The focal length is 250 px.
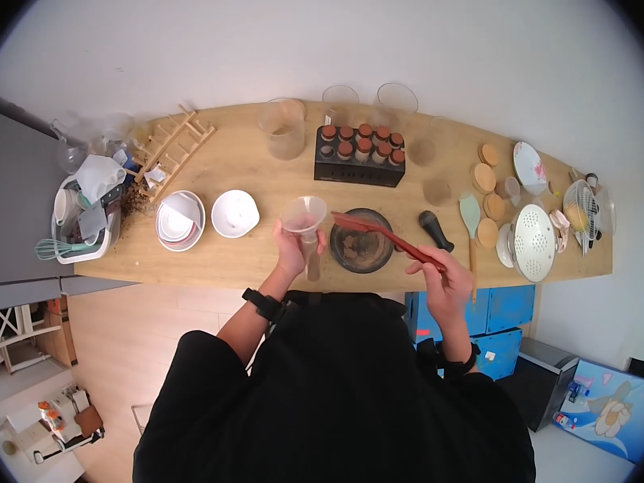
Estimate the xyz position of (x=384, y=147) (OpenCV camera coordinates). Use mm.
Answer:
(130, -200, 485)

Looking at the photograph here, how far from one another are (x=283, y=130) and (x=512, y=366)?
6.916 feet

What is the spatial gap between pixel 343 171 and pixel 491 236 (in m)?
0.486

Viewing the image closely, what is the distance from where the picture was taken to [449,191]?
0.619 metres

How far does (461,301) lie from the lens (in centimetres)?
25.0

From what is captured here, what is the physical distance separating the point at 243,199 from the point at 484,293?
1.391 meters

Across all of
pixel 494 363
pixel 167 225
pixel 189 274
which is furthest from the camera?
pixel 494 363

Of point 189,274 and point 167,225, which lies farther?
point 189,274

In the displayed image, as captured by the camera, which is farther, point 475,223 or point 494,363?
point 494,363

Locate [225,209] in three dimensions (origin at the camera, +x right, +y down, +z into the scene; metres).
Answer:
(-0.236, -0.081, 0.574)

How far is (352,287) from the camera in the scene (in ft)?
1.901

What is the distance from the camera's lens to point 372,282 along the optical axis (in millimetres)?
567

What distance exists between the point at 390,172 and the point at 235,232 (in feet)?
1.293

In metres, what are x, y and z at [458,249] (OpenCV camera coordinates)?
(0.383, 0.019, 0.617)

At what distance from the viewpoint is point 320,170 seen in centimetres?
56.9

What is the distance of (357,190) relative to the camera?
61.1 cm

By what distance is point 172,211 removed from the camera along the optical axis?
0.529m

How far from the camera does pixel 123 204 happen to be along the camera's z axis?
590 mm

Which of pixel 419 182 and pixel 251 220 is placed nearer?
pixel 251 220

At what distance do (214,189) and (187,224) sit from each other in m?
0.131

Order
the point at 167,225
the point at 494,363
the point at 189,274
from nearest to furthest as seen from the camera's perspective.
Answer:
the point at 167,225 < the point at 189,274 < the point at 494,363

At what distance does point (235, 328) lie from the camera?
34.3cm

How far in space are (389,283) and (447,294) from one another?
1.019 ft
